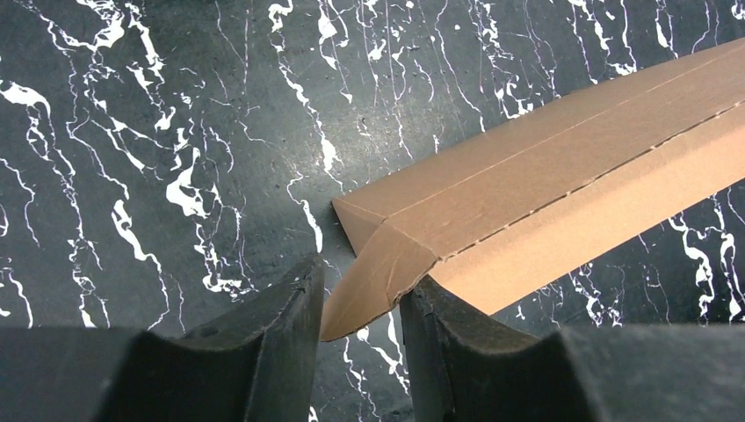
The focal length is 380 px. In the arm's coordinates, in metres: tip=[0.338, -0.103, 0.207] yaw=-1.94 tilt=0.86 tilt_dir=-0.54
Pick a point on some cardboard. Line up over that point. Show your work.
Cardboard: at (500, 213)
Where the gripper would land: (319, 227)
Gap right in the picture ≈ 0.052 m
Gap up in the picture ≈ 0.018 m
Picture right, in the arm's axes = (cos(yaw), sin(yaw)) = (cos(-1.94), sin(-1.94)) = (-0.361, -0.933)
Picture up, in the arm's axes = (-sin(yaw), cos(yaw)) = (0.933, -0.361)
Move = gap right × picture right + gap up × picture up = 0.052 × (-0.361, -0.933) + 0.018 × (0.933, -0.361) = (-0.002, -0.055) m
New position = tip + move = (0.338, -0.103) + (-0.002, -0.055) = (0.336, -0.158) m
Distance to move = √((-0.002)² + (-0.055)²) = 0.055 m
Lined up to begin with (within 0.02 m)? 0.055 ≥ 0.02, so no
